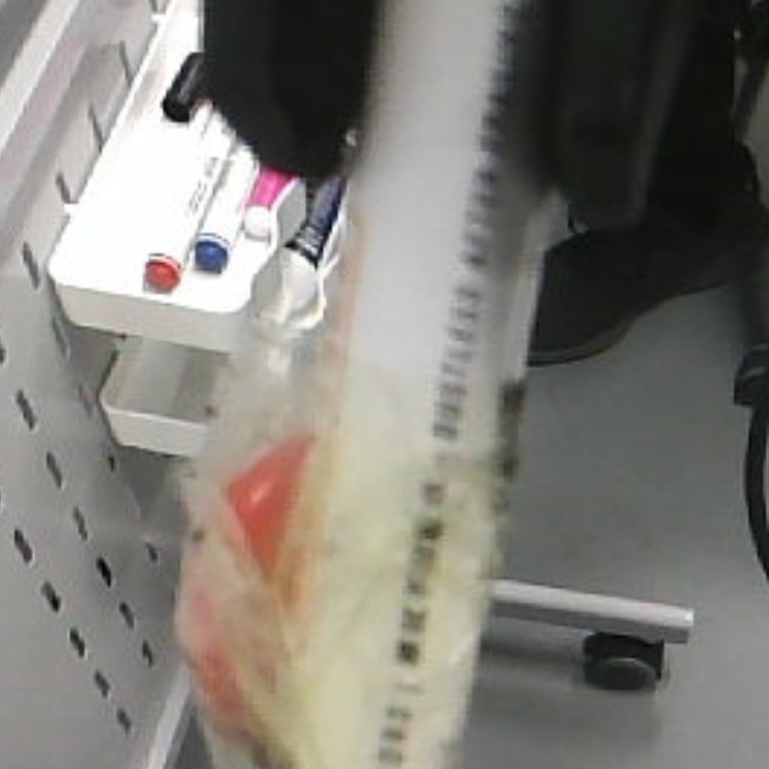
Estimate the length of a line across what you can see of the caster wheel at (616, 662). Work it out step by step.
Physical size ≈ 6.7 cm
Endpoints: (584, 662), (665, 662)
Apparent size = 665 − 584 = 81 px
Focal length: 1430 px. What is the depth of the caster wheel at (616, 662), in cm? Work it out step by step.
Distance = focal length × physical size ÷ apparent size = 1430 × 6.7 ÷ 81 = 118.3 cm
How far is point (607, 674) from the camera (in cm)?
120.9
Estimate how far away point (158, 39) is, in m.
0.68
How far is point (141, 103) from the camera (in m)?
0.67
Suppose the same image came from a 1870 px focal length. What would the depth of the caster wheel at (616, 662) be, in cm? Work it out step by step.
Distance = focal length × physical size ÷ apparent size = 1870 × 6.7 ÷ 81 = 154.7 cm
